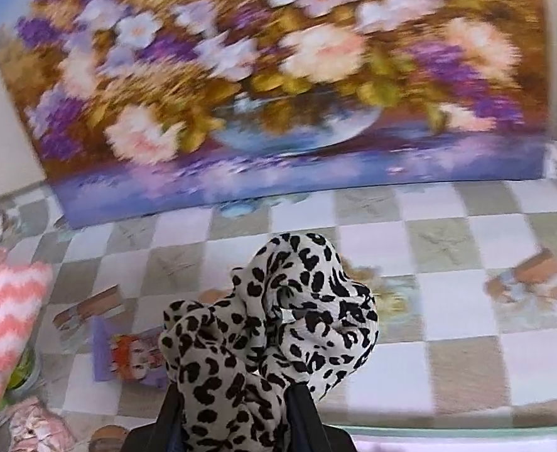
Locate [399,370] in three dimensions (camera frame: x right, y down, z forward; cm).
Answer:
(9.5, 10.7, 27.0)

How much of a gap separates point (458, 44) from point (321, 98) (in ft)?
0.482

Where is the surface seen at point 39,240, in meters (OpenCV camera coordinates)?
(-0.334, 0.009, 0.469)

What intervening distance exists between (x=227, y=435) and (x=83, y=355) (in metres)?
0.309

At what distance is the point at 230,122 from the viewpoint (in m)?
0.375

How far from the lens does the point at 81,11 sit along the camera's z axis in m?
0.311

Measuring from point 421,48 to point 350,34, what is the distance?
0.067m

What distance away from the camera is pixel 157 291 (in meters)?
0.364

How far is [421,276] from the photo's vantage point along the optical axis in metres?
0.320

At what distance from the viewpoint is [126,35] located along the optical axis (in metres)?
0.327

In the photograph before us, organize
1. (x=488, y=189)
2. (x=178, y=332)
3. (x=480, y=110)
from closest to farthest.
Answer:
1. (x=178, y=332)
2. (x=480, y=110)
3. (x=488, y=189)

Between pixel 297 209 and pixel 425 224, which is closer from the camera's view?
pixel 425 224

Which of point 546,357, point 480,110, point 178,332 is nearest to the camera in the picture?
point 178,332

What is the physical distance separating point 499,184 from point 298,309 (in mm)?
358

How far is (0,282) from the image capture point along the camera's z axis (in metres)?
0.146

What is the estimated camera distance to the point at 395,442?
0.232m

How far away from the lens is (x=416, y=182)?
39.1 cm

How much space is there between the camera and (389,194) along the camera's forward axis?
387 mm

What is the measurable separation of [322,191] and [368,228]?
0.230 feet

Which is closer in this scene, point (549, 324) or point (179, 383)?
point (179, 383)

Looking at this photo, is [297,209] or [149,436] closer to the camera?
[149,436]

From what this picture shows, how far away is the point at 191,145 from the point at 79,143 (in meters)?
0.135

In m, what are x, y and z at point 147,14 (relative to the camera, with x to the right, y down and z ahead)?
(-0.116, -0.209, 0.316)
